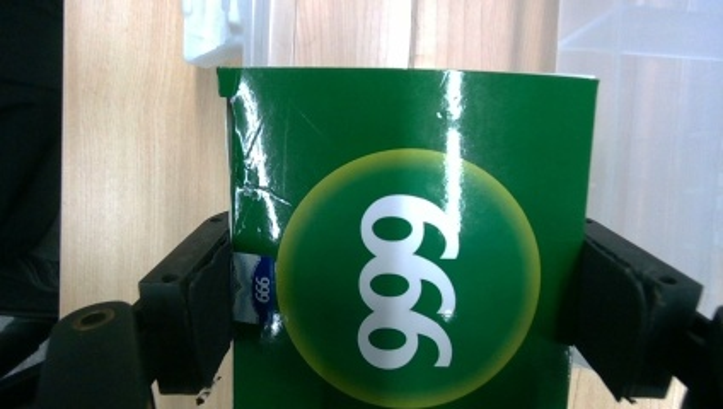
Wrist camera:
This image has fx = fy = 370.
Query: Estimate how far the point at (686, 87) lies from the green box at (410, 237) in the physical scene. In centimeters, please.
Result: 29.4cm
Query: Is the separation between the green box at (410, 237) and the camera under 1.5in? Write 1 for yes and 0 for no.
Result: 0
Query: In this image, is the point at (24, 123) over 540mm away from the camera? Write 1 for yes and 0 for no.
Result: 0
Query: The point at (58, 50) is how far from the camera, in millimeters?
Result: 260mm
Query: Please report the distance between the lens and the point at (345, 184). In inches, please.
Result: 3.0in
